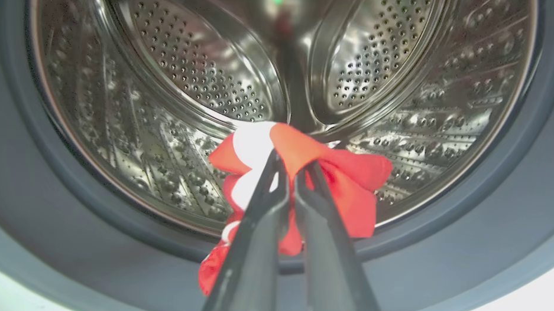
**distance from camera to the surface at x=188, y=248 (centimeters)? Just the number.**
26.1

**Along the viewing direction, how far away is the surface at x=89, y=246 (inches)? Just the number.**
7.6

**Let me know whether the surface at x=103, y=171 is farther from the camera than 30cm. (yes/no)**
No

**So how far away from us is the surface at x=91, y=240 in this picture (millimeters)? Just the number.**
196

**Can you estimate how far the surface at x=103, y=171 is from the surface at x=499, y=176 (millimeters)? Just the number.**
295

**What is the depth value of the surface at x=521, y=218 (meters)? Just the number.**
0.182

